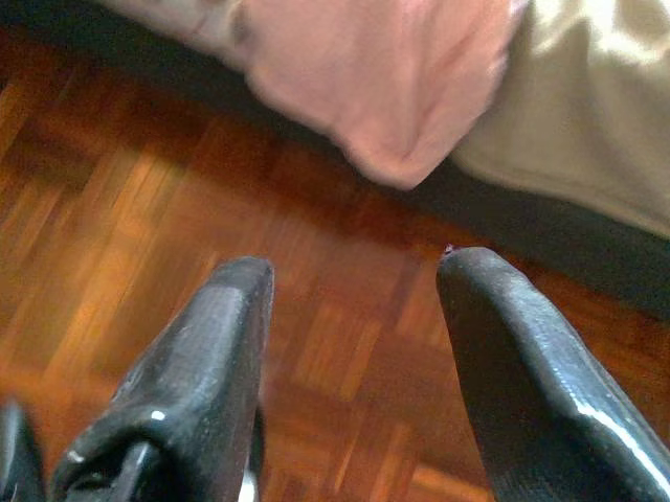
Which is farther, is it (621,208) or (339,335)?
(339,335)

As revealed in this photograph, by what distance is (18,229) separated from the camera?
0.64 meters

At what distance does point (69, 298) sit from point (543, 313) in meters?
0.72

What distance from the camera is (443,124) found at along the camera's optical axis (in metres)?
0.46

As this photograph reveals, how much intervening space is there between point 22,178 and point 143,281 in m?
0.25

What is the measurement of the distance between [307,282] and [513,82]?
0.44 metres

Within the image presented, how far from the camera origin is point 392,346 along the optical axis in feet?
2.37

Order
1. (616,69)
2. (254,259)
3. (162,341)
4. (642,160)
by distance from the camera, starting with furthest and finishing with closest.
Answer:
1. (642,160)
2. (616,69)
3. (254,259)
4. (162,341)

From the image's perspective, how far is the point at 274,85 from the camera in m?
0.54

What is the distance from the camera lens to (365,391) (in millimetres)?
704

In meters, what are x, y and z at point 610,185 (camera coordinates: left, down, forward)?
(-0.330, -0.073, 0.481)

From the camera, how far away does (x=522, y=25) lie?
1.161 ft

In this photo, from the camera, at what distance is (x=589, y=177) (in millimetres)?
479

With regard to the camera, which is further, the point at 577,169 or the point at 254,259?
the point at 577,169

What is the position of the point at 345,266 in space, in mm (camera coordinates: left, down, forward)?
(-27, 32, 723)

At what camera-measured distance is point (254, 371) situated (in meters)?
0.08

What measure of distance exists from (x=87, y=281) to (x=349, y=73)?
0.50m

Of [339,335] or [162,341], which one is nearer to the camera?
[162,341]

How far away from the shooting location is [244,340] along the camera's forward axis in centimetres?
6.7

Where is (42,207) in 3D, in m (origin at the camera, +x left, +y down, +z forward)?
(0.452, -0.063, 0.652)

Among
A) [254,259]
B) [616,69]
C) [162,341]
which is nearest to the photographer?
[162,341]

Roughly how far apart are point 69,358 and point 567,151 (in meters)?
0.73

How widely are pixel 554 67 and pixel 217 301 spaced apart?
416 millimetres
